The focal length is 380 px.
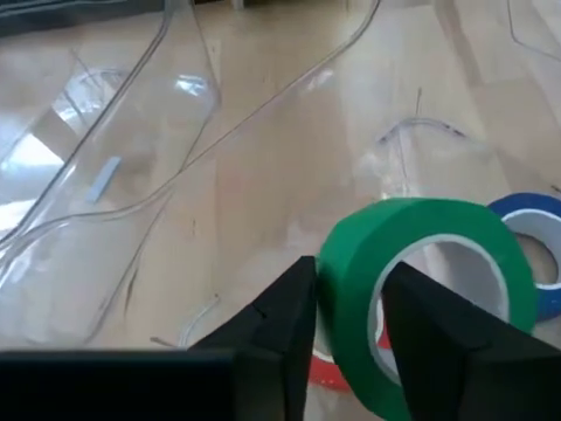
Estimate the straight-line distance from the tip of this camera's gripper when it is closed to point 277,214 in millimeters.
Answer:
141

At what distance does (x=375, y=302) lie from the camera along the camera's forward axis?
90 millimetres

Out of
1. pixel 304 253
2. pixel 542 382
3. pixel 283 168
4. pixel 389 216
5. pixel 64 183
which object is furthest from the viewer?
pixel 64 183

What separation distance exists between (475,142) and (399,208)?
18.7 cm

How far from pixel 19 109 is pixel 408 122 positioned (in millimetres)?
330

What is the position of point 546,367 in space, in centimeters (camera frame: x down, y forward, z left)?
(1.8, 3.9, -3.0)

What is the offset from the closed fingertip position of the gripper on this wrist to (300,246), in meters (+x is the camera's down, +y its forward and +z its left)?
(0.003, 0.124, 0.008)

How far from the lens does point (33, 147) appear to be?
0.32 m

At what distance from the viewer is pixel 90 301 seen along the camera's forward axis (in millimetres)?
242

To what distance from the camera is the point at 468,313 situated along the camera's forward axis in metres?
0.07

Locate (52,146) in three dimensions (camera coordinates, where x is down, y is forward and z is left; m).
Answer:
(-0.051, 0.318, 0.180)

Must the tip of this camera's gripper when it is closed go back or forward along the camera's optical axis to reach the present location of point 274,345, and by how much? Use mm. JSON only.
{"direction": "back", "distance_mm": 48}

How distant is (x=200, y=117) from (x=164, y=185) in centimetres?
6.4

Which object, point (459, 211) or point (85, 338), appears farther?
point (85, 338)

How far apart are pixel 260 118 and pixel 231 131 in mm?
23

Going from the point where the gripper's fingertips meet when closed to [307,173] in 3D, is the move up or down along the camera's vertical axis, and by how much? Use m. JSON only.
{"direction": "up", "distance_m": 0.044}

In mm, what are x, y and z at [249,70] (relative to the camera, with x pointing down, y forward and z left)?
(-116, 319, 25)

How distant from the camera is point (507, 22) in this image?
0.29 meters

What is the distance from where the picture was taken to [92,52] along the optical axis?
1.224 ft

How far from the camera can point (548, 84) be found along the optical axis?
0.25m

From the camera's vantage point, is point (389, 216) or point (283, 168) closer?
point (389, 216)

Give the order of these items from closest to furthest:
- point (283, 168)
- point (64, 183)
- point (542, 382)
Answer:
1. point (542, 382)
2. point (283, 168)
3. point (64, 183)

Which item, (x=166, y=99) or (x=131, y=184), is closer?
(x=131, y=184)

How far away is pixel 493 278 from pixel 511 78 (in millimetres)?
230

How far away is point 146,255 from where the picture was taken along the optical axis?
0.25 metres

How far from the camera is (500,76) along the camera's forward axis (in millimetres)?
265

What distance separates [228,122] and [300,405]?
24.4 cm
